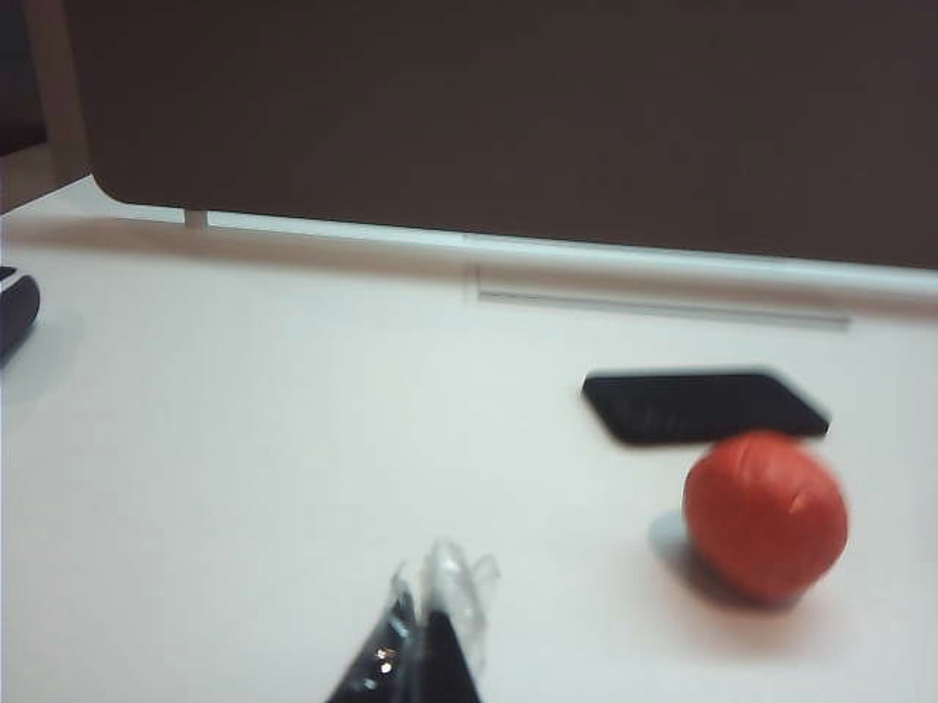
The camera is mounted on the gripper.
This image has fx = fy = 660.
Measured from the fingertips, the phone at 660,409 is 15 in away.
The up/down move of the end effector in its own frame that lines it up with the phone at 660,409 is 7 in down.
